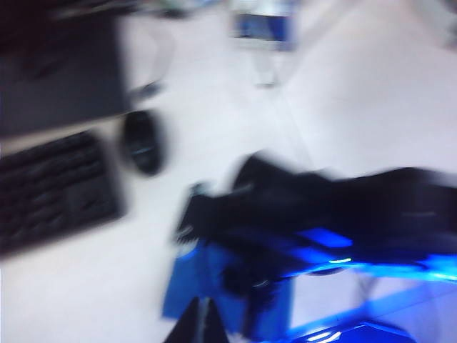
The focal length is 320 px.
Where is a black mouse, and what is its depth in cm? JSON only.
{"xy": [141, 139], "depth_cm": 47.1}
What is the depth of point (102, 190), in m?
0.450
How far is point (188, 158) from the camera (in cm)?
49.7
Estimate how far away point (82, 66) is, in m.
0.542
